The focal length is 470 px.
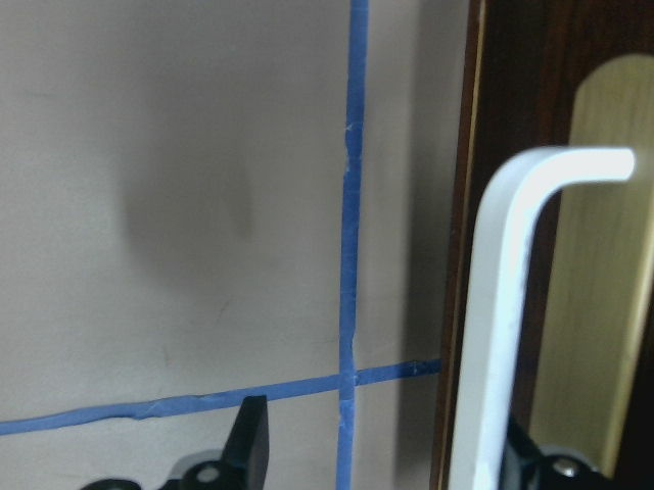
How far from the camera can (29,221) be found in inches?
8.43

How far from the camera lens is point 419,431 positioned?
0.312m

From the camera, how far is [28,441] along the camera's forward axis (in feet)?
0.771

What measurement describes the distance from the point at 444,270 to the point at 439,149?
0.073m

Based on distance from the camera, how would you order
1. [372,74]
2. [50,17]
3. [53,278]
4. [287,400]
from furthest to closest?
[287,400]
[372,74]
[53,278]
[50,17]

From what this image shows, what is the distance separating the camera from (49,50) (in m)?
0.202

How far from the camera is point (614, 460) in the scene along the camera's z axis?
14.4 centimetres

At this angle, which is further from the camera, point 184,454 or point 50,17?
point 184,454

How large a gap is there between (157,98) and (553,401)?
0.206m

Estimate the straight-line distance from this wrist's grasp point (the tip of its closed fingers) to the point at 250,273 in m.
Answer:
0.115

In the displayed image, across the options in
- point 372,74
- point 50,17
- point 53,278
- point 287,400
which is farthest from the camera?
point 287,400

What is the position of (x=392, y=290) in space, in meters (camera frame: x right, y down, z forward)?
(0.038, 0.026, 0.282)

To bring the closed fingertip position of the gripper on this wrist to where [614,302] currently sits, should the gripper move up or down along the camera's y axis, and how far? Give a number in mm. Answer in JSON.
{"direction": "up", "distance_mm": 41}

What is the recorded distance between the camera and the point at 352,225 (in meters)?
0.264

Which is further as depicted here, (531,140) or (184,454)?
(184,454)

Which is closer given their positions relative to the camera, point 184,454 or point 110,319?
point 110,319

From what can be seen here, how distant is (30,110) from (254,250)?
0.118 meters

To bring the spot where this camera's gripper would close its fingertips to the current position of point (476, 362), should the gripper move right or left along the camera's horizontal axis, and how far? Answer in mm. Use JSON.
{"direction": "right", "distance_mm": 30}

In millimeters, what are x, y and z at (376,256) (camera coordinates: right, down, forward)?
(27, 6, 274)

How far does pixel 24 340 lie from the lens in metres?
0.224

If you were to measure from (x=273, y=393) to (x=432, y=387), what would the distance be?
105 millimetres

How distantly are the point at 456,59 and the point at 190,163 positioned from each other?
15.5 cm

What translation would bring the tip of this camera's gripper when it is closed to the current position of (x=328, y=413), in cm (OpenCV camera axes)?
(-1.3, 4.4, 12.6)

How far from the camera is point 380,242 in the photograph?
0.272 meters

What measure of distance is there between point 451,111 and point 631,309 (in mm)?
165

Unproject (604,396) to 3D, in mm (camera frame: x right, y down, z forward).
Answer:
(83, 46, 143)

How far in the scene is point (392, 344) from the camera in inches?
11.42
